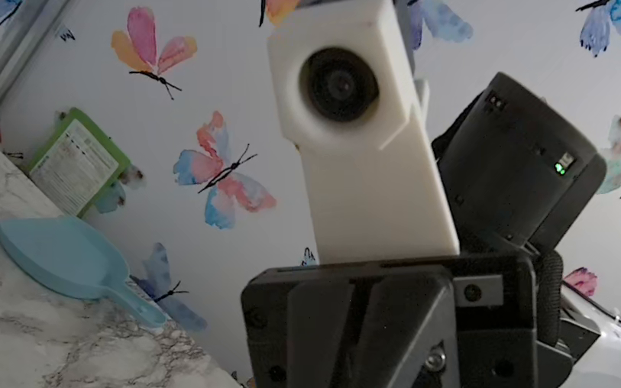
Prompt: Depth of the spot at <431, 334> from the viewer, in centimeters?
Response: Close to 12.7cm.

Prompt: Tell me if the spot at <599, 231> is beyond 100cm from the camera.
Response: no

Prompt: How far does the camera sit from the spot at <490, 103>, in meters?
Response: Its depth is about 0.208m.

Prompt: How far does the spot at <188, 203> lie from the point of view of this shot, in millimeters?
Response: Around 808mm.

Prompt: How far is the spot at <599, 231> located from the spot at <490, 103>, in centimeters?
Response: Somewhere around 58.7cm.

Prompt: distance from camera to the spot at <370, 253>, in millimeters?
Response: It's about 165mm away.

